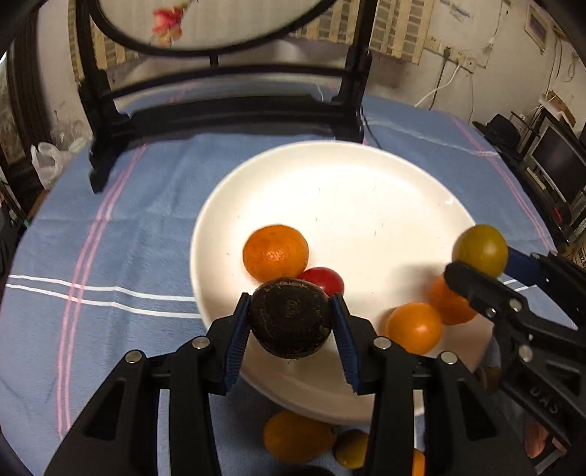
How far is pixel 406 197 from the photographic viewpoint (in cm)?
22.6

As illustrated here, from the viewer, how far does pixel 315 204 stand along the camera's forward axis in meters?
0.213

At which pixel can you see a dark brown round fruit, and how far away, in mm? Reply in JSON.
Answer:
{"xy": [290, 318], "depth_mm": 101}

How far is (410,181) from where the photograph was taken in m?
0.226

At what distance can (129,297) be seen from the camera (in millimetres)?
145

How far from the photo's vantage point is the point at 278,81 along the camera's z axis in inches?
16.36

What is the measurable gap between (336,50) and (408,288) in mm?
948

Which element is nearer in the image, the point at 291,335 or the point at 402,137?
the point at 291,335

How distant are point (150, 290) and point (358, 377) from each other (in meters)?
0.160

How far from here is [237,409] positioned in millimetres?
113

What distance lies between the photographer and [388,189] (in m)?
0.231

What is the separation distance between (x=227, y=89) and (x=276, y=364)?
466 millimetres

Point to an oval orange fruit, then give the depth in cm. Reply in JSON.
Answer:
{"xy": [295, 436], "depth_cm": 8.5}

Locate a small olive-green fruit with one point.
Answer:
(350,448)

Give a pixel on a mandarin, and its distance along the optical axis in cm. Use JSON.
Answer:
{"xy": [275, 253], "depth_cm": 14.0}

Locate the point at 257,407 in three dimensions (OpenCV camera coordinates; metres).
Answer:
(-0.022, 0.107, 0.115)

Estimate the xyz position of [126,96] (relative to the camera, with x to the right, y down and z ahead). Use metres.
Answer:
(-0.212, -0.184, 0.194)

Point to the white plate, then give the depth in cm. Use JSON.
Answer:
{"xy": [350, 191], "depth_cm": 22.8}

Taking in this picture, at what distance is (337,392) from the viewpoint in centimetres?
11.3

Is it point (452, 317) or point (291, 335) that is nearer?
point (291, 335)

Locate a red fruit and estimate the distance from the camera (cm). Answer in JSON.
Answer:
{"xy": [324, 280], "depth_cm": 13.7}

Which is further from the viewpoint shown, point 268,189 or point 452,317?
point 268,189
